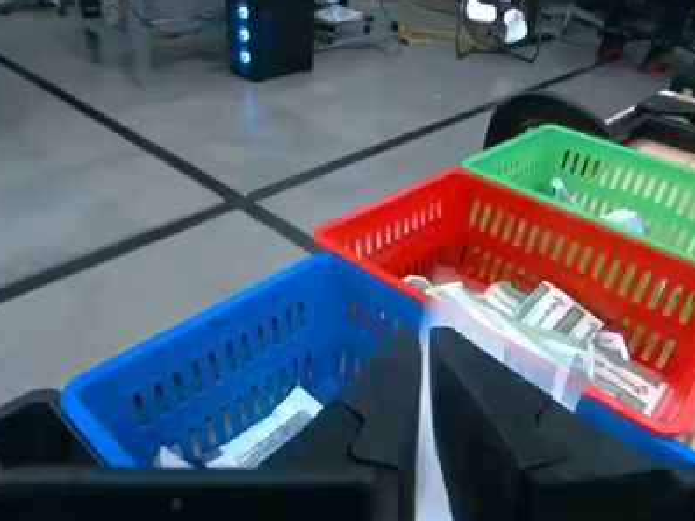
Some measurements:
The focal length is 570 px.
Can you see whether the spot at pixel 51,265 or the spot at pixel 299,83 is farther from the camera? the spot at pixel 299,83
From the viewpoint of this shot, is the spot at pixel 11,371 under 280cm away? Return a boolean. true
Now find how far the spot at pixel 51,265 is from the spot at pixel 257,90. approx. 179cm
